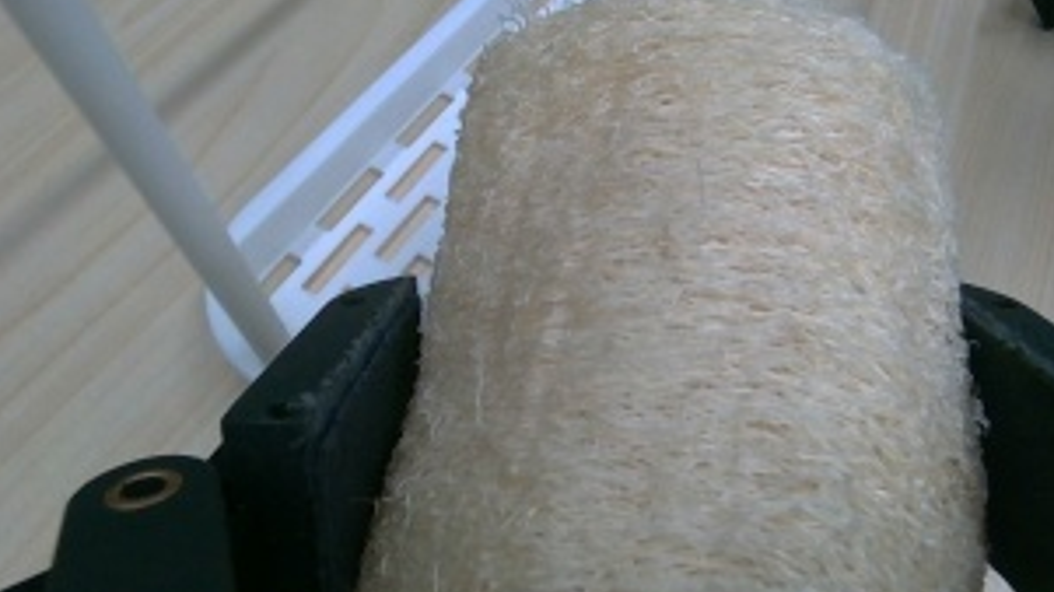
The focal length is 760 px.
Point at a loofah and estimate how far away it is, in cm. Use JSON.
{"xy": [677, 516], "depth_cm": 5.8}
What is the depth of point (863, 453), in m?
0.063
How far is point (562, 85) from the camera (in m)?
0.080
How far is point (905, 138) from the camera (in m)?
0.082
